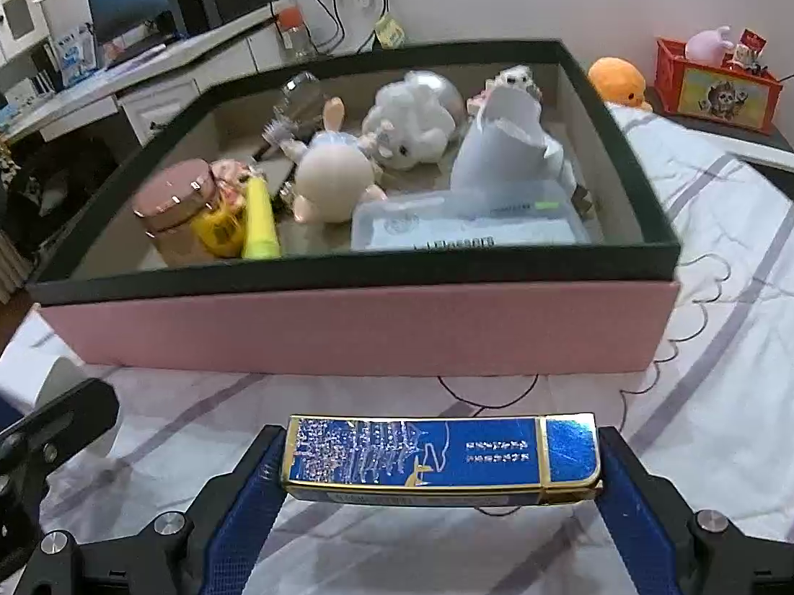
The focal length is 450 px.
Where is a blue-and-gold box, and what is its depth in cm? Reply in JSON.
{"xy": [523, 459], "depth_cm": 9.9}
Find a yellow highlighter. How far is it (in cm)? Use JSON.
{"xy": [262, 244], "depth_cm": 18.9}
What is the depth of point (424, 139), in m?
0.225
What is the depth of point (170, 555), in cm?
6.0
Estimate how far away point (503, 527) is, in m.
0.126
